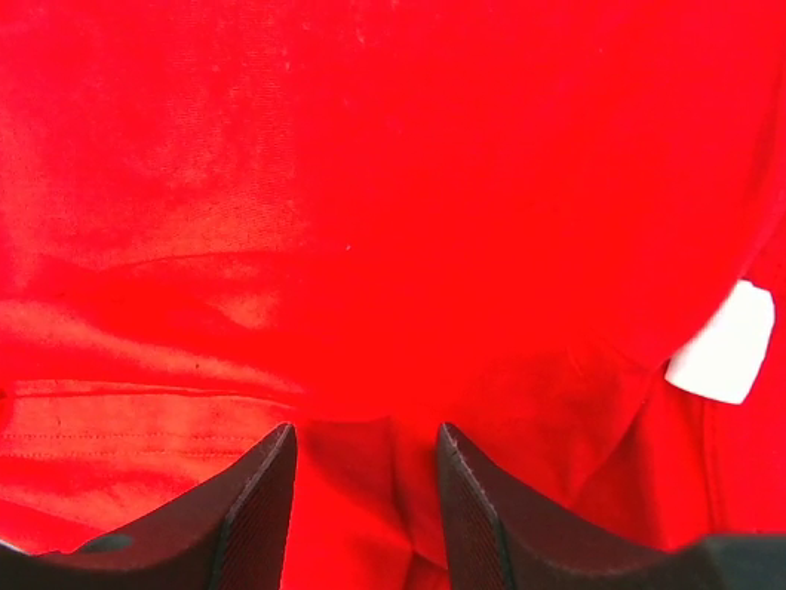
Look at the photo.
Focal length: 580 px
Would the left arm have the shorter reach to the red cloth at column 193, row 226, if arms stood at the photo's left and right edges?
Yes.
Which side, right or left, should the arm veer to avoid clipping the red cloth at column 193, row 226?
Right.
